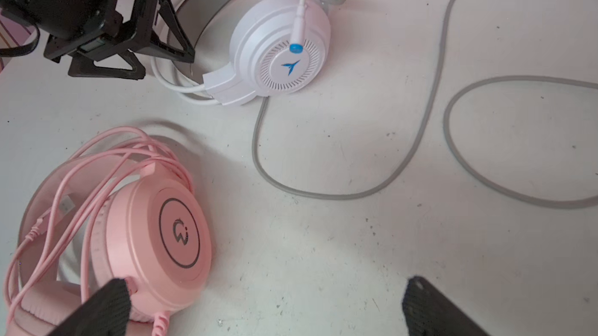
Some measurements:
(1) Suppose a straight sweep across the picture passes the white headphones at x=280, y=39 and then the pink headphones at x=147, y=241. Does it end on the right or left side?
Solution: left
(2) After a horizontal flip of the picture, which one should I tell a viewer is the rightmost, the pink headphones at x=147, y=241 or the white headphones at x=280, y=39?
Solution: the pink headphones
